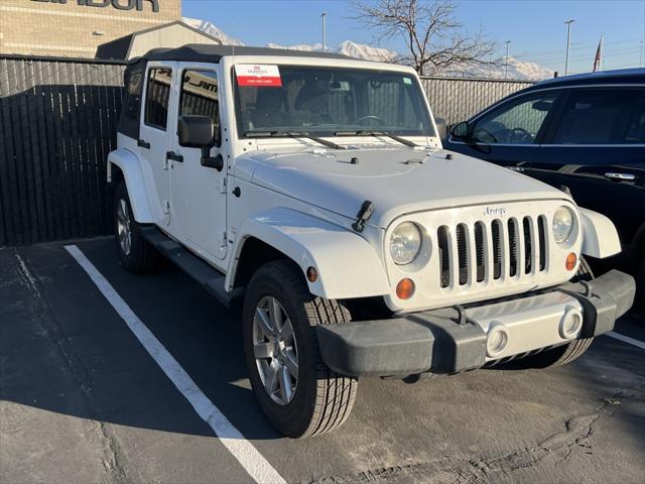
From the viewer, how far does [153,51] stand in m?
5.79

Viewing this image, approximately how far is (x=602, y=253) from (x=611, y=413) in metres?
0.97

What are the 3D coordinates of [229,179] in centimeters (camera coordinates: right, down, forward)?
(-62, -41, 394)

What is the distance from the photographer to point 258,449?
3.12 metres

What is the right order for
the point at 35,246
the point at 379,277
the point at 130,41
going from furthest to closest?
1. the point at 130,41
2. the point at 35,246
3. the point at 379,277

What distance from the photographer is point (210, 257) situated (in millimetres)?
4344

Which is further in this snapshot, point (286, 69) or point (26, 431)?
point (286, 69)

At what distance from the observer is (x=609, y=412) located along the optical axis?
11.6ft

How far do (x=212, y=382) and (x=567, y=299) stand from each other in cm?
223

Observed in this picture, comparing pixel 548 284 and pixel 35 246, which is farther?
pixel 35 246

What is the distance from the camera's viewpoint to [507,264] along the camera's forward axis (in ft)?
9.97

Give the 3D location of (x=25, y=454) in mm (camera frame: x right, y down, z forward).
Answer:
(-1541, 1102, 3074)

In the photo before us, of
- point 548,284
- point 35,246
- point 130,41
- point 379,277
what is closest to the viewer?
point 379,277

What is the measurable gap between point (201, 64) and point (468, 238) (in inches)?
98.8

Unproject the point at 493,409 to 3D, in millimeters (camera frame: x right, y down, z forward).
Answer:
(1025, 1007, 3553)

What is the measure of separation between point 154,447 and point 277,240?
129cm

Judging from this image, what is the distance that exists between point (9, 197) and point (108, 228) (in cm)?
121

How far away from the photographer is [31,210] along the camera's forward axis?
23.8ft

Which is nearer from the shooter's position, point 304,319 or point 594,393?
point 304,319

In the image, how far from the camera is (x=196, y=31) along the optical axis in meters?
25.0

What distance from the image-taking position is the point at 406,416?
11.3 ft

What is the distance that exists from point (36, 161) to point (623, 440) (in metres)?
6.74

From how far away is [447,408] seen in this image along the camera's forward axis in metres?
3.56
